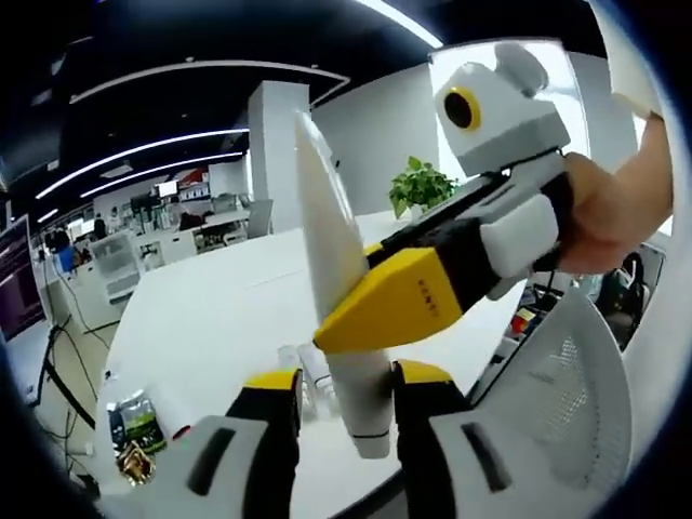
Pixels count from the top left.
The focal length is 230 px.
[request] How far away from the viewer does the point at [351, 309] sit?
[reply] 6.8 centimeters from the camera.
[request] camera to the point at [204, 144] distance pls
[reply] 422.4 centimeters from the camera.
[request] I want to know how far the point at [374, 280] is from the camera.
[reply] 6.9 centimeters or so.
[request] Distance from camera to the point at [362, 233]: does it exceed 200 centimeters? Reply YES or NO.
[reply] NO
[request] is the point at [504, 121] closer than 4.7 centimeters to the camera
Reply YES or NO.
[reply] NO
